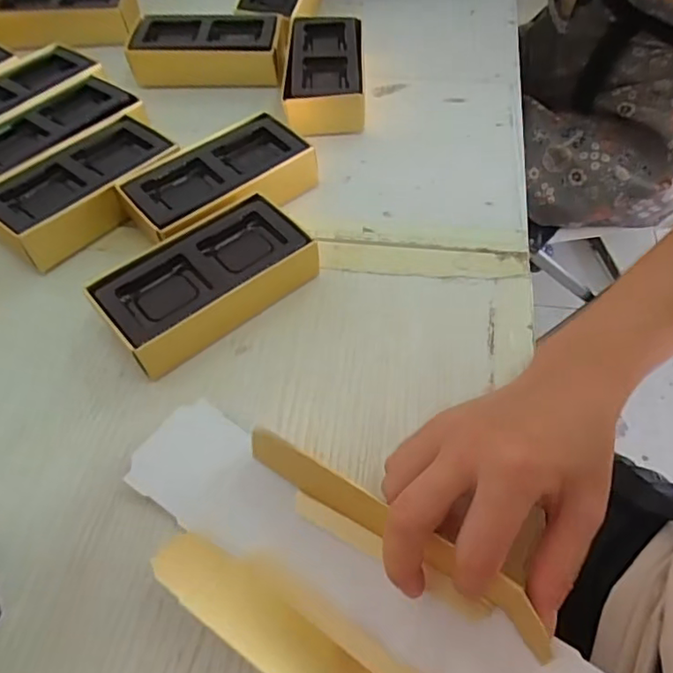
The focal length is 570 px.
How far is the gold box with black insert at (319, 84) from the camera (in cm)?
44.5
